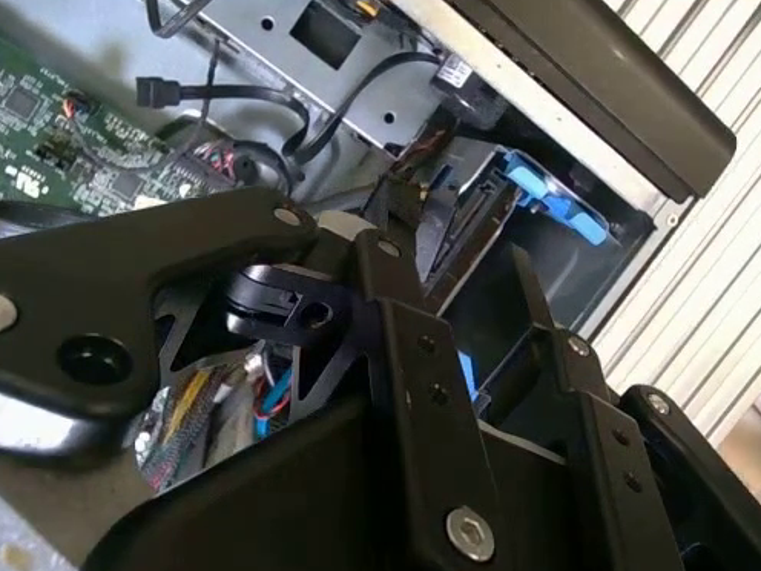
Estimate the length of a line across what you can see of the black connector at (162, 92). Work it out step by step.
Actual span: about 1.9 cm
Edges: (137, 92), (181, 92)
Span in the image = 181 - 137 = 44 px
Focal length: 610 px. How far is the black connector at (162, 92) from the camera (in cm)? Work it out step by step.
Depth = focal length * actual span / span in the image = 610 * 1.9 / 44 = 26.3 cm
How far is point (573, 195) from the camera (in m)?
0.231
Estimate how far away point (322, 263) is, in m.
0.108
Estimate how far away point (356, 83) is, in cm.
25.3
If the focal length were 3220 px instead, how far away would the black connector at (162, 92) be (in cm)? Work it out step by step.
Depth = focal length * actual span / span in the image = 3220 * 1.9 / 44 = 139.0 cm
